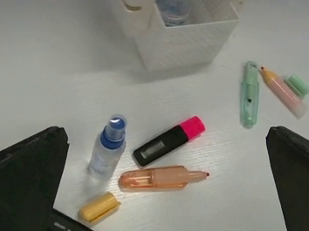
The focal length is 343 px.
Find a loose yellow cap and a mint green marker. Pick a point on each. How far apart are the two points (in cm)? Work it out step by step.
Loose yellow cap: pixel (99, 208), depth: about 37.2 cm
Mint green marker: pixel (248, 93), depth: about 53.6 cm
Gap in the image plane: about 23.3 cm
Depth gap = 53.6 - 37.2 = 16.4 cm
Total distance = sqrt(gap in the image plane^2 + depth gap^2) = sqrt(23.3^2 + 16.4^2) = 28.5 cm
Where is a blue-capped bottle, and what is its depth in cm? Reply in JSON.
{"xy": [107, 147], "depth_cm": 33.4}
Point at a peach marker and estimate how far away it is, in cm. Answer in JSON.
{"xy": [281, 91], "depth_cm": 55.8}
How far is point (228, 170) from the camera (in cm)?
46.5
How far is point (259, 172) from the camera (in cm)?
47.8
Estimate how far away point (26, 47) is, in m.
0.468
